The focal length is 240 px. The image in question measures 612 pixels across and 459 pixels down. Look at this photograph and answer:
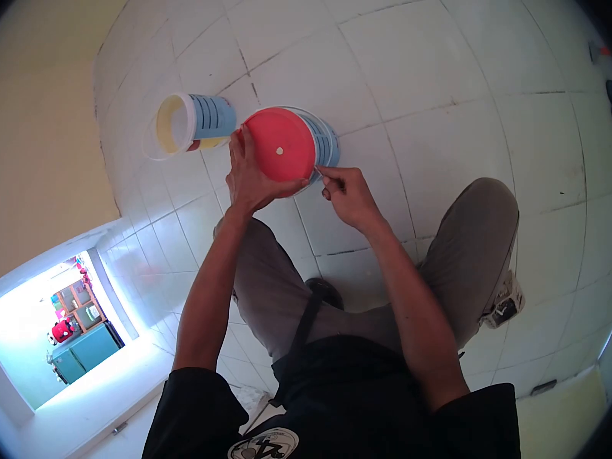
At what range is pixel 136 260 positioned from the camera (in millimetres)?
1430

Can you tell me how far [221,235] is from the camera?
1.275ft

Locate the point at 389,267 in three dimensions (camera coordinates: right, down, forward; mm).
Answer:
(126, 56, 336)

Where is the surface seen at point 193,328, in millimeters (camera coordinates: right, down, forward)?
(-166, 149, 300)

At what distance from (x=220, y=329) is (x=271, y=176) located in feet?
0.996

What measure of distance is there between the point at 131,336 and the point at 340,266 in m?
3.195

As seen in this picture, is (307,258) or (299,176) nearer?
(299,176)

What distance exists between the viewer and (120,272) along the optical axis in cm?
176.0

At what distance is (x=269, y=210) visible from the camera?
71.9 cm

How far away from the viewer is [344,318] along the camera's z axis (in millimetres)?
422

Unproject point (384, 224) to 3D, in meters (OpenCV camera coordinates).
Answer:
(0.119, -0.008, 0.346)

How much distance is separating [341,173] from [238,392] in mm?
1555

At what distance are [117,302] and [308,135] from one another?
321.1 cm

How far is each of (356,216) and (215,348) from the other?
30.9 centimetres

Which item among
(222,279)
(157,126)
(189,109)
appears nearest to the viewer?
(222,279)

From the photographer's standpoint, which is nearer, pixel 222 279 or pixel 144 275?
pixel 222 279

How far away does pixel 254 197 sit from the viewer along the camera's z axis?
0.408 meters

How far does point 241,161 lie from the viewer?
425 mm

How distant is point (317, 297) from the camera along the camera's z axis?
0.444m

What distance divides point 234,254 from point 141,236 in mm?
1234

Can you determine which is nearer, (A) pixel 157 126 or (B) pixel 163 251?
(A) pixel 157 126

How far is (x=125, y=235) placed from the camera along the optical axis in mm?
1377

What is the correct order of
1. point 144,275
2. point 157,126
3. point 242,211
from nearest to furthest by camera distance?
point 242,211
point 157,126
point 144,275
